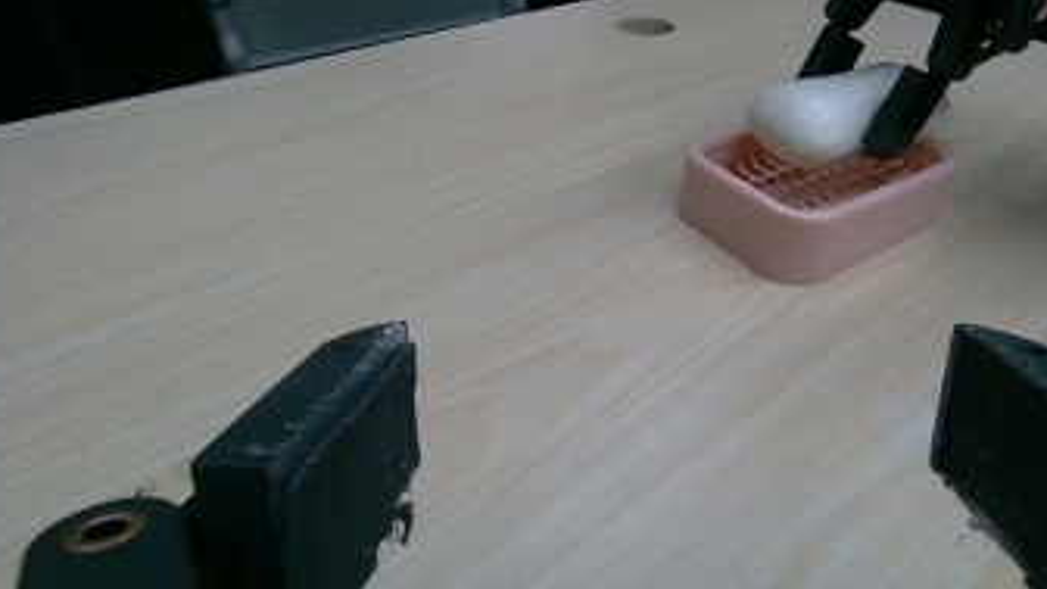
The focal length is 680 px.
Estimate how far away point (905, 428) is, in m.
0.238
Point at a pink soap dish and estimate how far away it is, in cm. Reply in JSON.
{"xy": [799, 219], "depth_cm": 28.1}
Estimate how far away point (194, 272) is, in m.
0.287
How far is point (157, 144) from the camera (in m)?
0.369
